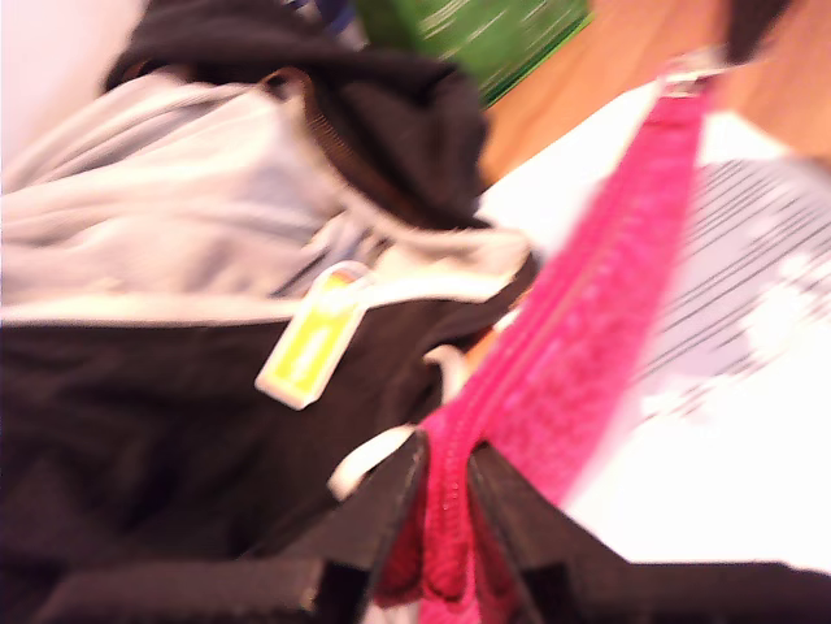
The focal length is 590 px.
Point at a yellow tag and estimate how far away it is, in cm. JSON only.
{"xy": [299, 369], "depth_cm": 38.0}
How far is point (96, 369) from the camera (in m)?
0.315
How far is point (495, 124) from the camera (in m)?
0.503
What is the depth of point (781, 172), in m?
0.376
